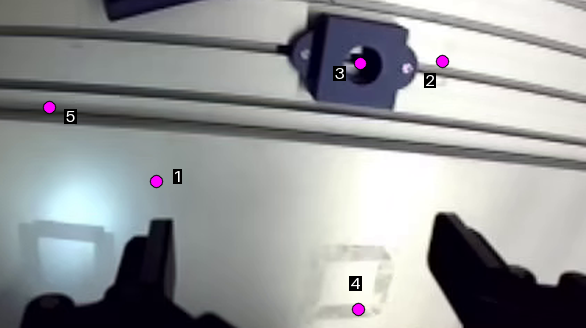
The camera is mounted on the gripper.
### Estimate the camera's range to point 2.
493 mm

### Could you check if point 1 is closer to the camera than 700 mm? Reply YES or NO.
YES

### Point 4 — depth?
588 mm

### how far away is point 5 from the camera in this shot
444 mm

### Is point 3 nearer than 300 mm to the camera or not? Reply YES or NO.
NO

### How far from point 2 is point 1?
293 mm

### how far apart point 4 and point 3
278 mm

